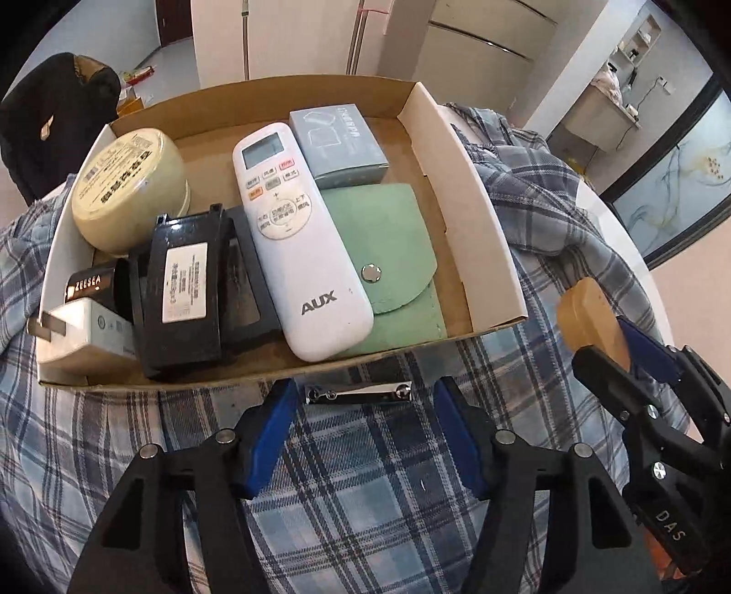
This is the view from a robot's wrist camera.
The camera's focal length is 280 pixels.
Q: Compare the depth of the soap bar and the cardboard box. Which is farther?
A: the cardboard box
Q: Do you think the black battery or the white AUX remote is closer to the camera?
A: the black battery
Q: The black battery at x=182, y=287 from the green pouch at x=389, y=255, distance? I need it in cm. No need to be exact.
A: 10 centimeters
